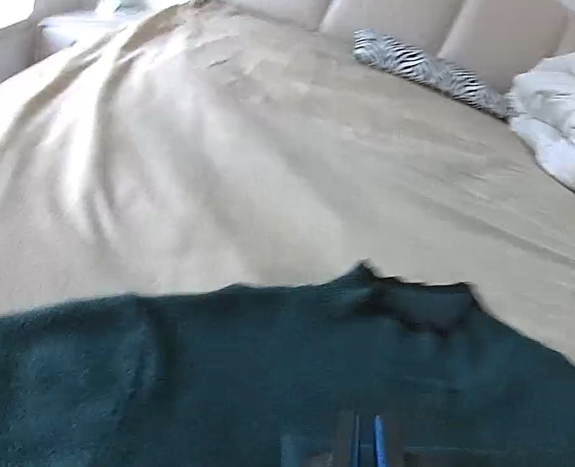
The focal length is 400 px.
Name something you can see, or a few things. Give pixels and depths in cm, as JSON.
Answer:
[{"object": "dark teal fuzzy sweater", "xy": [247, 390], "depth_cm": 19.1}, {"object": "zebra-striped pillow", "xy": [428, 65], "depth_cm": 114.8}, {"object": "beige bed", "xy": [247, 164], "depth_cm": 40.6}]

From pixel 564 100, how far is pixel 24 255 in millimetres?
1208

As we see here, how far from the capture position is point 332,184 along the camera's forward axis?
42.7cm

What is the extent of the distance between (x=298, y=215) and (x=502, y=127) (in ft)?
3.48

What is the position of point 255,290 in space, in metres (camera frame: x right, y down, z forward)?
(-0.021, 0.036, 0.249)

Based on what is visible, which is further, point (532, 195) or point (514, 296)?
point (532, 195)

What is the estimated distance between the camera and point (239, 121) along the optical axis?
0.49 m

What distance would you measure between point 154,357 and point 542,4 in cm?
170.6

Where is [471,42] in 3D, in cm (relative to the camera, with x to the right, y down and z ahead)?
(62.7, -74.9, 124.0)

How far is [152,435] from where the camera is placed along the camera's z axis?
0.513 ft

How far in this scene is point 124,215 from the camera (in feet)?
0.96

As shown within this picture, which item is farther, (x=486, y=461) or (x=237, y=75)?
(x=237, y=75)

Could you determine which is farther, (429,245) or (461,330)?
(429,245)

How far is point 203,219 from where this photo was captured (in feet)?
1.03

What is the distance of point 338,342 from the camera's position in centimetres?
23.3

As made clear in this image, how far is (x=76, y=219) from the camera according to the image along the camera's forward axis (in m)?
0.27

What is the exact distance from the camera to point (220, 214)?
0.33 metres

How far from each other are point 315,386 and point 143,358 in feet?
0.31
